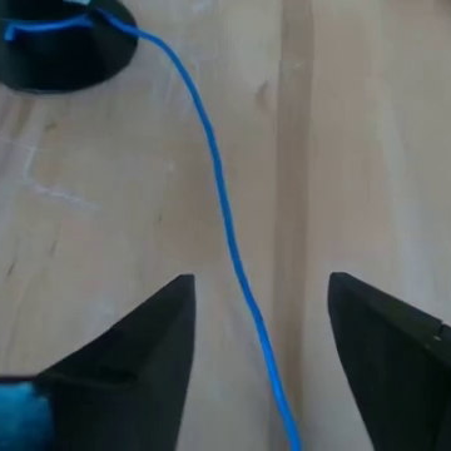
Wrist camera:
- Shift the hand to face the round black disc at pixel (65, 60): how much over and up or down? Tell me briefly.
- That's 7.0 centimetres to the left and 6.0 centimetres up.
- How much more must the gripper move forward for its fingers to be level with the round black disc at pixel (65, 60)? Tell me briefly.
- Estimated 6.9 centimetres.
